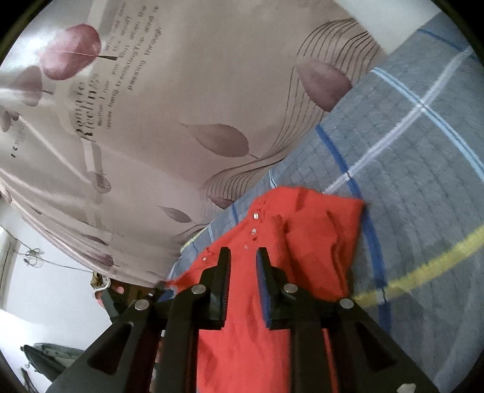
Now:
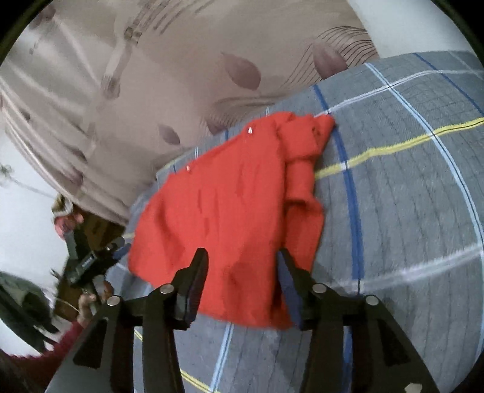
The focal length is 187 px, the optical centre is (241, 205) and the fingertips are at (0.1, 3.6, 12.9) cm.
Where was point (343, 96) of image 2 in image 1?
[363, 142]
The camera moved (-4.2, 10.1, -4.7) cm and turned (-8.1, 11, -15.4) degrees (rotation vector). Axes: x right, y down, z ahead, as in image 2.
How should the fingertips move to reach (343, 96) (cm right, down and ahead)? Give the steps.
Match in image 1: (363, 142)
Lens distortion: too large to triangulate
Estimated depth: about 19.8 cm
Right of the camera: about 14.1 cm
Down from the camera: about -15.0 cm
Offset = (right, down, depth) - fingertips = (14.1, -15.0, 19.8) - (0.1, 3.6, 12.9) = (14.0, -18.6, 6.9) cm
If I closed now, would that point be between the fingertips? no
